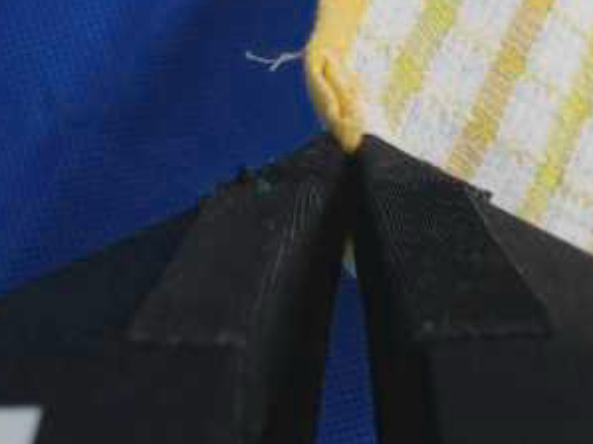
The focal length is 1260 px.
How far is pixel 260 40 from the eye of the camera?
0.225m

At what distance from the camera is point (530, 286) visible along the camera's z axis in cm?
9.1

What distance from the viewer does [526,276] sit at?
94 millimetres

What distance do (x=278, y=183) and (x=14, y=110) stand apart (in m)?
0.108

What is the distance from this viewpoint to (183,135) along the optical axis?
8.71 inches

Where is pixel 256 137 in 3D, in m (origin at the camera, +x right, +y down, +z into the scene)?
(-0.007, -0.015, 0.220)

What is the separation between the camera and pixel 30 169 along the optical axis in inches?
8.70

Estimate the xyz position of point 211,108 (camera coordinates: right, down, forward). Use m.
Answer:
(-0.015, -0.020, 0.222)

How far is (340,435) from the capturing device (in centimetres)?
20.7

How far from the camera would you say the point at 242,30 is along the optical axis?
0.226m

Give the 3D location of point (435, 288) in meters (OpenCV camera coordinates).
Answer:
(0.010, 0.005, 0.093)

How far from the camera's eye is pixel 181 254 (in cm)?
10.1

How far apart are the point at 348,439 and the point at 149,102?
0.222 ft

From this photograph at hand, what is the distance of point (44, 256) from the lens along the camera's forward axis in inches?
8.54
